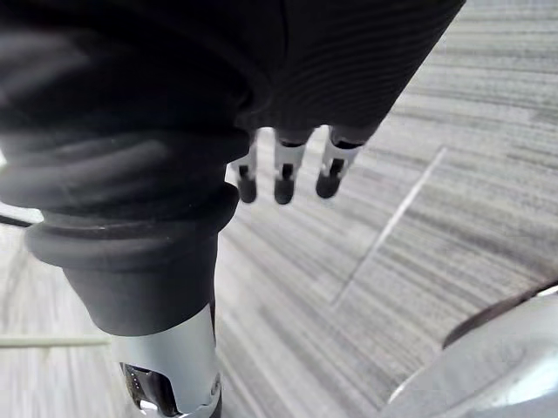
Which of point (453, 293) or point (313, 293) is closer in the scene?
point (453, 293)

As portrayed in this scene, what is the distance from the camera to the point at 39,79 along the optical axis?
0.035 m

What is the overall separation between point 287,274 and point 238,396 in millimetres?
283

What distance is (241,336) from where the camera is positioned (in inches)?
23.58

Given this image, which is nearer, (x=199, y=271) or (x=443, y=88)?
(x=199, y=271)

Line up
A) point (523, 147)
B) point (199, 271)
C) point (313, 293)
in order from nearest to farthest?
1. point (199, 271)
2. point (523, 147)
3. point (313, 293)

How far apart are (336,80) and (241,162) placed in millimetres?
77

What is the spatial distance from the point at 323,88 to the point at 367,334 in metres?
0.446

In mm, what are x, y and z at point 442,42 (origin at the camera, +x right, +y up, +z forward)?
(302, 315, 462)

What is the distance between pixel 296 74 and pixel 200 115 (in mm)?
28

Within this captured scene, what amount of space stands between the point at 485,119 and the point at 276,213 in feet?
1.339

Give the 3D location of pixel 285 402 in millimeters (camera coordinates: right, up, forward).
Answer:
(25, -343, 492)

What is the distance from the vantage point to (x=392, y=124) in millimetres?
487

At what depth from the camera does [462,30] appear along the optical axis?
0.445 metres

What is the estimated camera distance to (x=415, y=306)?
15.61 inches

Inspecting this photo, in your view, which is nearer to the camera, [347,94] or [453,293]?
[347,94]

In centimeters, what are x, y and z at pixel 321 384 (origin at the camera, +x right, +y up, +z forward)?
(8.6, -28.7, 45.7)

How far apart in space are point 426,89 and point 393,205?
0.216m

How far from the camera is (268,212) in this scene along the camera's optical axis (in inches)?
25.17

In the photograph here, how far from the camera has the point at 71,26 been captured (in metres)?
0.033

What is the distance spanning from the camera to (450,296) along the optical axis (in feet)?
1.221

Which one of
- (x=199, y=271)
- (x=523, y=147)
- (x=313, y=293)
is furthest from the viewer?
(x=313, y=293)

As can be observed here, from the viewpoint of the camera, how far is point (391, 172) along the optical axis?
18.45 inches
